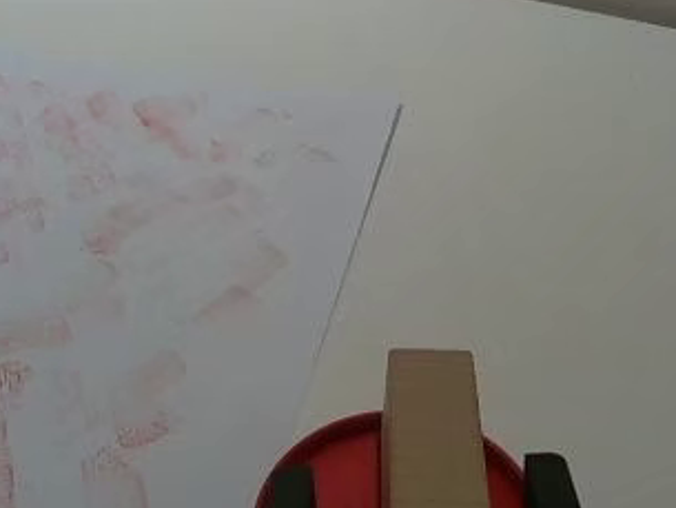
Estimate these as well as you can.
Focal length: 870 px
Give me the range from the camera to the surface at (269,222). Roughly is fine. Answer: 0.28 m
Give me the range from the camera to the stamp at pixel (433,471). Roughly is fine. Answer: 0.16 m
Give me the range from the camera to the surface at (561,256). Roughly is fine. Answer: 0.27 m
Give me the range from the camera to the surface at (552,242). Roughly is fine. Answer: 0.27 m
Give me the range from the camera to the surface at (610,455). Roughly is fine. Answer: 0.21 m
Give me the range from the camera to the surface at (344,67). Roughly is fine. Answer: 0.36 m
